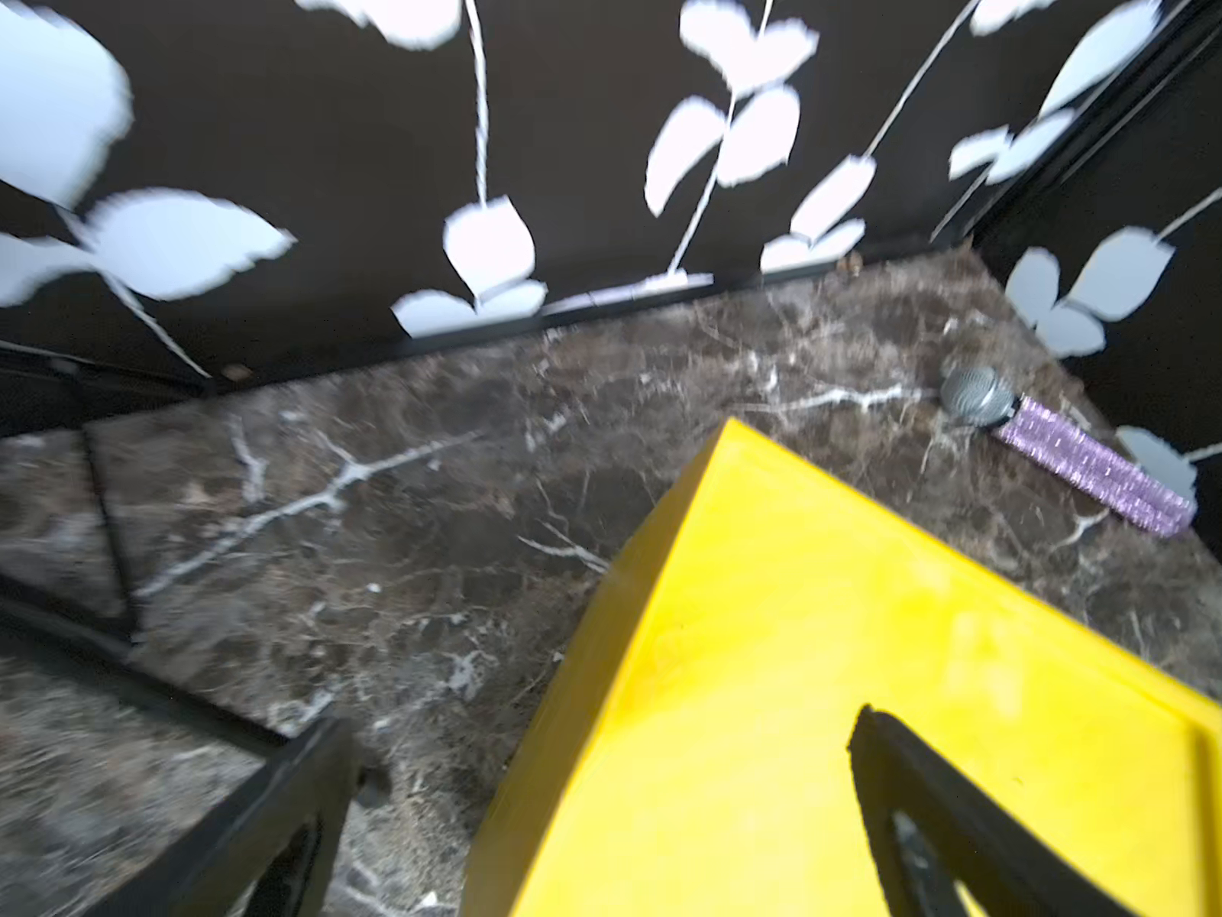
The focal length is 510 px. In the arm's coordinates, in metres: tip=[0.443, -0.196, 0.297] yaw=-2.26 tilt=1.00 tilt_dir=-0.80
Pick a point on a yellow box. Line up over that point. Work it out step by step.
Yellow box: at (778, 609)
Spot straight below the gripper: (521, 751)
Offset right in the image ≈ 0.070 m
Offset up in the image ≈ 0.037 m
Image right, in the arm's axes = (cos(yaw), sin(yaw)) = (cos(-2.26), sin(-2.26)) = (-0.636, -0.772)
Image up, in the arm's axes = (-sin(yaw), cos(yaw)) = (0.772, -0.636)
Move = offset right × image right + offset up × image up = 0.070 × (-0.636, -0.772) + 0.037 × (0.772, -0.636) = (-0.016, -0.078) m
Target = tip + move = (0.443, -0.196) + (-0.016, -0.078) = (0.427, -0.274) m
Distance to move = √((-0.016)² + (-0.078)²) = 0.080 m
Lined up already (within 0.02 m)? 0.080 ≥ 0.02, so no
